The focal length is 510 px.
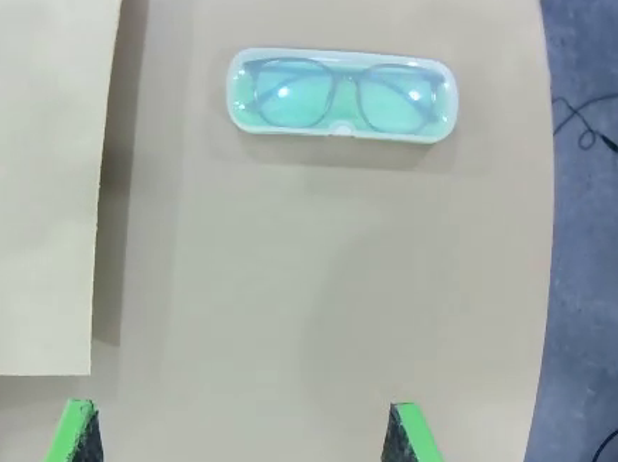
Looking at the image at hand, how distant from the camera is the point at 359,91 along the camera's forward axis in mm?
352

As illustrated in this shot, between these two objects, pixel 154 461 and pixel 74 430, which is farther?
pixel 154 461

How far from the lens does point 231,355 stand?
1.185 ft

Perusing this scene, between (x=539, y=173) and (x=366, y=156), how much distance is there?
0.142 metres

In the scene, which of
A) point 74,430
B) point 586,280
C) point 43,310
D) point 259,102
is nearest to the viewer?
point 74,430

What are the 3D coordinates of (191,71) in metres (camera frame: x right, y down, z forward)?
(-0.087, -0.123, 0.371)

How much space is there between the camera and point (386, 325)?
367 millimetres

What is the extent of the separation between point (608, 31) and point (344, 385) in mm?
1477

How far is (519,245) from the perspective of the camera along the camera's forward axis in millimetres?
376

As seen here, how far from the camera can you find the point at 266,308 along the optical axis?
36.4 centimetres

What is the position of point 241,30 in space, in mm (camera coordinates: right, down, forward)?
(-49, -156, 374)

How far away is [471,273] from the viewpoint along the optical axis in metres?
0.373

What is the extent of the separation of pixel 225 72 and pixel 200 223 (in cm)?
11.7

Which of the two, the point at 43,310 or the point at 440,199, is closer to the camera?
the point at 43,310

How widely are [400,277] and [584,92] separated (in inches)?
48.47

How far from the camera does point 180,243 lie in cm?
36.4

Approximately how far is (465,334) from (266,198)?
0.180 metres

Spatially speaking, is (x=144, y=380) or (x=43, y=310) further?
(x=144, y=380)

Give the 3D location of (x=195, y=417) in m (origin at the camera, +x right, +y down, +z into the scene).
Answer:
(-0.083, 0.139, 0.358)

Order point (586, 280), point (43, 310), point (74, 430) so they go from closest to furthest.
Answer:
point (74, 430)
point (43, 310)
point (586, 280)

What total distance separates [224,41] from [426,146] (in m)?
0.172

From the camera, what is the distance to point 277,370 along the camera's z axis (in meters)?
0.362

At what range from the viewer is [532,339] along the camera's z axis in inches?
14.68
